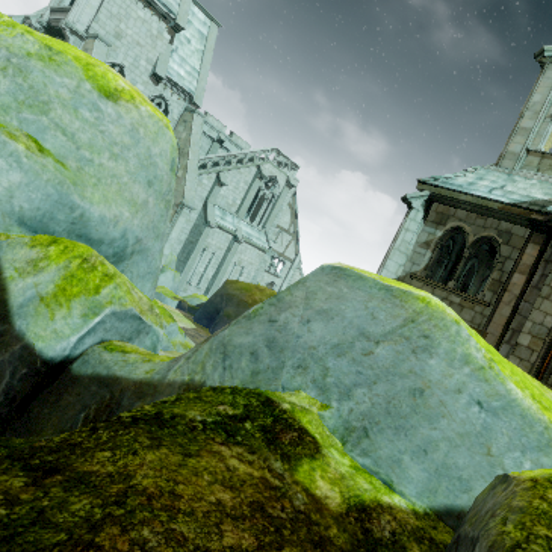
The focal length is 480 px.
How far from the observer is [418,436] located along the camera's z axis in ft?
6.72

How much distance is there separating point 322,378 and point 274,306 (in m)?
0.55

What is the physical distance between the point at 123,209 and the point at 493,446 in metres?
3.34

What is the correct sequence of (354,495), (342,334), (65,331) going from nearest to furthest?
1. (354,495)
2. (342,334)
3. (65,331)

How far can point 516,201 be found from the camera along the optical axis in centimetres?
1252

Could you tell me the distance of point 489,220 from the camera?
517 inches

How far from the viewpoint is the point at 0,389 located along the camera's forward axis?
9.49 ft

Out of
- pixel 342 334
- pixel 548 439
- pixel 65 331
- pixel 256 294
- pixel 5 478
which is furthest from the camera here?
pixel 256 294

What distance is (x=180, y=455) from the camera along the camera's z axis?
143cm

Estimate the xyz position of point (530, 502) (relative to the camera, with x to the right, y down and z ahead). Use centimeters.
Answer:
(56, 50, 99)

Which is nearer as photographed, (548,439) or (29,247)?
(548,439)

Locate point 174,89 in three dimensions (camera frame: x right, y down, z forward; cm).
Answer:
(-633, -1210, 3322)

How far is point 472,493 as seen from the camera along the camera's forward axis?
6.27ft

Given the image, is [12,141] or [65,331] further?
[12,141]

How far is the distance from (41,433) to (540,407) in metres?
2.55

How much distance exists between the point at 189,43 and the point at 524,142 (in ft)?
87.1

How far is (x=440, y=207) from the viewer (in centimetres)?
1424

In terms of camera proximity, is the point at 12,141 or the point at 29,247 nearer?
the point at 29,247

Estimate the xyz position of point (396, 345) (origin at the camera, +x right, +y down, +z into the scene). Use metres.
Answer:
(0.60, 0.34, 2.29)

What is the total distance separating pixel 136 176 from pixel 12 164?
103 centimetres

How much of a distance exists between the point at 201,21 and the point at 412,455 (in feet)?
125

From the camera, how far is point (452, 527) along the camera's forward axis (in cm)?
187

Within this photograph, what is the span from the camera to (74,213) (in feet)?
12.6
